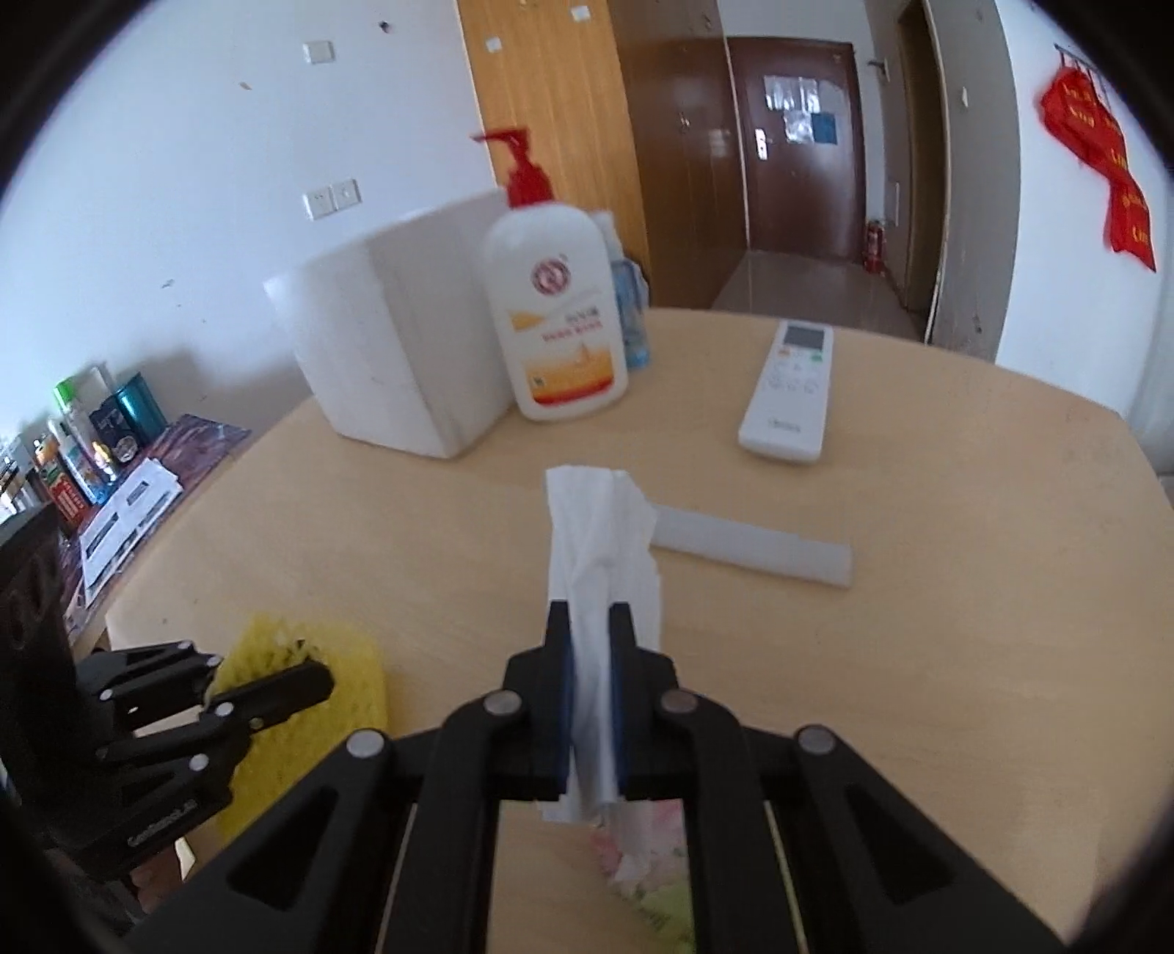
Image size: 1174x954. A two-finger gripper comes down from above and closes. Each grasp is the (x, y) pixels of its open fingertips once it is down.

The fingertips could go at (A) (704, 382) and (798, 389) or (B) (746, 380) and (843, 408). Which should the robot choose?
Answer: B

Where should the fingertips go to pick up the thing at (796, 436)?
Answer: [[751, 376], [842, 393]]

